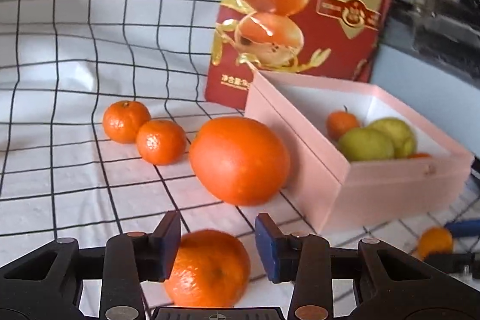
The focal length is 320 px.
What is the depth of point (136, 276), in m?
0.073
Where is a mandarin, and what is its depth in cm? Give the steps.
Location: (123, 118)
Edge pixels: (111, 139), (136, 101)
Size in pixels = sqrt((136 - 111)**2 + (139 - 101)**2) = 45 px
Real size ~ 4.5 cm
Depth = focal length * real size / size in pixels = 320 * 4.5 / 45 = 32.0 cm
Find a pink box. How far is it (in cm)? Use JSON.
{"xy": [335, 193], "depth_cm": 22.2}
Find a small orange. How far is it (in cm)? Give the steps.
Location: (161, 139)
Edge pixels: (161, 119), (161, 164)
Size in pixels = 164 - 119 = 45 px
Real size ~ 4.0 cm
Depth = focal length * real size / size in pixels = 320 * 4.0 / 45 = 28.4 cm
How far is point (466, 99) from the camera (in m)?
0.341
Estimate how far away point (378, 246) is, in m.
0.084
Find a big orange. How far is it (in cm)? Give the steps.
Location: (240, 160)
Edge pixels: (196, 136), (283, 185)
Size in pixels = sqrt((283 - 196)**2 + (185 - 136)**2) = 100 px
Real size ~ 7.7 cm
Depth = focal length * real size / size in pixels = 320 * 7.7 / 100 = 24.6 cm
